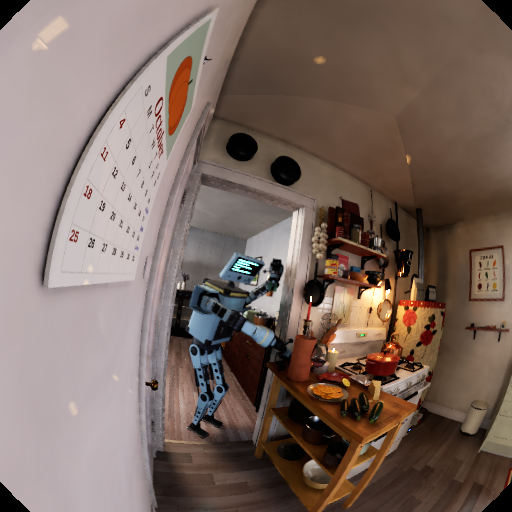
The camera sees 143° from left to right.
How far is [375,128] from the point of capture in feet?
3.534

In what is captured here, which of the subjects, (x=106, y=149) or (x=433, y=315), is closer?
(x=106, y=149)

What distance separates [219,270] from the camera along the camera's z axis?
4.900 metres

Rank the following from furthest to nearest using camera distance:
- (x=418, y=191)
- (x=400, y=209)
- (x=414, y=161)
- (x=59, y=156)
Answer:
1. (x=400, y=209)
2. (x=418, y=191)
3. (x=414, y=161)
4. (x=59, y=156)

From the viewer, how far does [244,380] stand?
84.48 inches

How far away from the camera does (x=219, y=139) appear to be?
1307 mm

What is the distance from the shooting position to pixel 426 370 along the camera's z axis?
3.448ft

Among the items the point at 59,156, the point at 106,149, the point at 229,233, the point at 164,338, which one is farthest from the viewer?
the point at 229,233

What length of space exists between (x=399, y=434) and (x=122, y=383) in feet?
6.461

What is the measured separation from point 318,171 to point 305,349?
54.21 inches

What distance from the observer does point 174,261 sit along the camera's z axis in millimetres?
1130

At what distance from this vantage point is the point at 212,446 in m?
1.128

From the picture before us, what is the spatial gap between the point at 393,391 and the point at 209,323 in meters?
1.329

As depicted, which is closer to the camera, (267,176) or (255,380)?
(267,176)

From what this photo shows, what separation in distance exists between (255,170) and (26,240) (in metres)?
1.449

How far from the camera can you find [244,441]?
4.140ft

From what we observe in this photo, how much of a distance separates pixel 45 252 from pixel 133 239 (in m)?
0.227

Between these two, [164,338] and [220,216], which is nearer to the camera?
[164,338]

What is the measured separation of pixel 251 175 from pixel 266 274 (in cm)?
241.8

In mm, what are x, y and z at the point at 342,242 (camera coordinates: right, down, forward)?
(617, -96, 1376)

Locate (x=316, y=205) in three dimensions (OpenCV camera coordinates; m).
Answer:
(0.476, -0.397, 1.538)

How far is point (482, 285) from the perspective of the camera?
1339 mm

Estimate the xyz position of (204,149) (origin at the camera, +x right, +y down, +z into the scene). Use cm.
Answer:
(-35.6, -73.7, 126.2)
